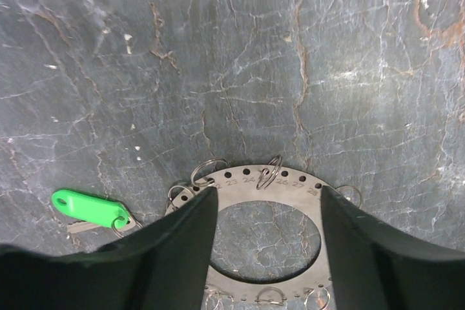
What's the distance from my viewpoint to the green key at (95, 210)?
The green key at (95, 210) sits about 0.181 meters away.
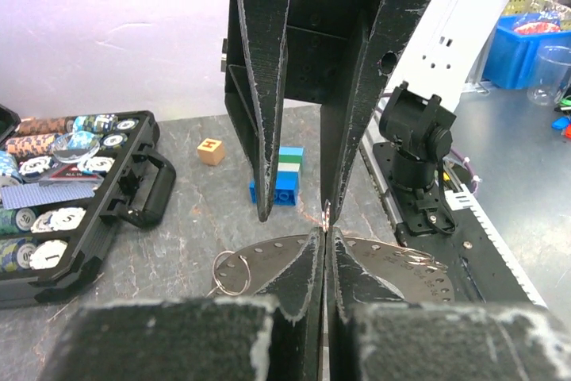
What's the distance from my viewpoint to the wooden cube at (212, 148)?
The wooden cube at (212, 148) sits about 0.549 meters away.
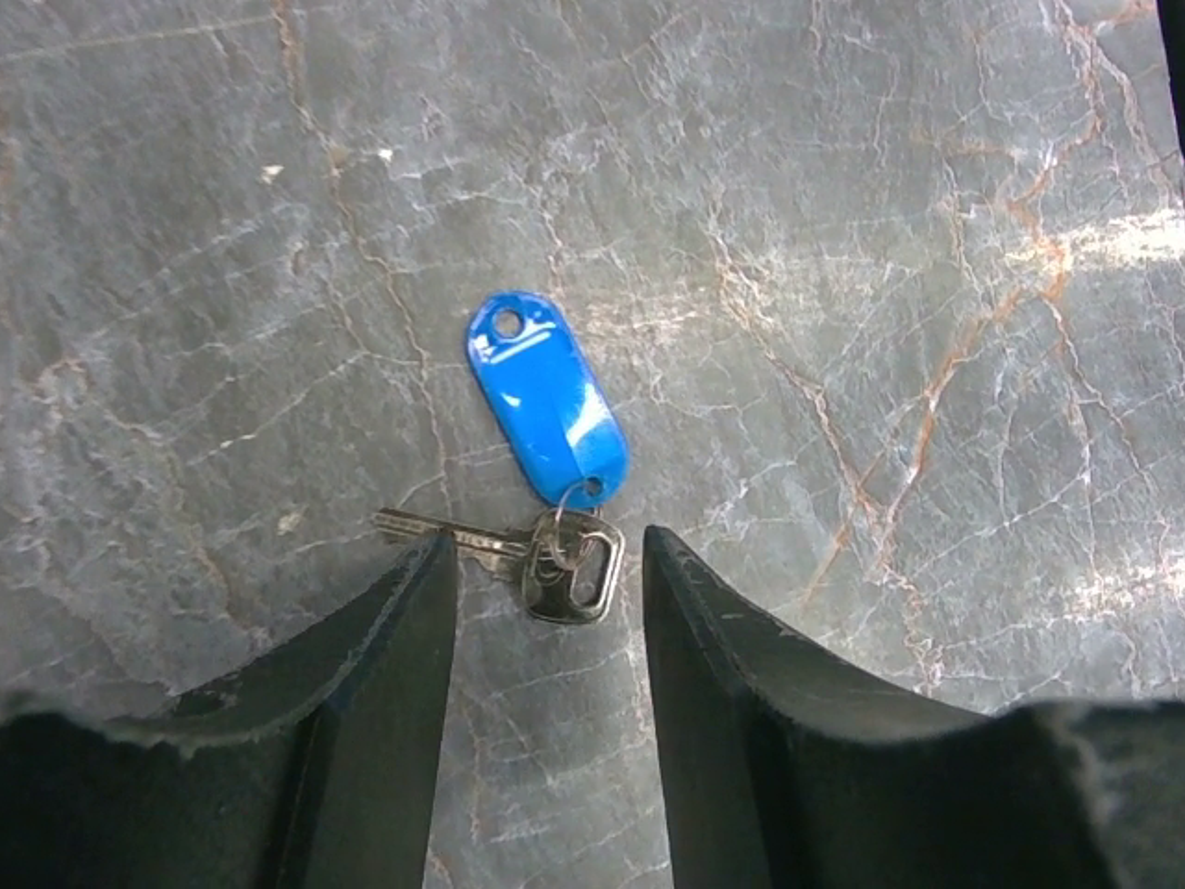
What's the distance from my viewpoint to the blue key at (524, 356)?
The blue key at (524, 356) sits about 0.168 meters away.
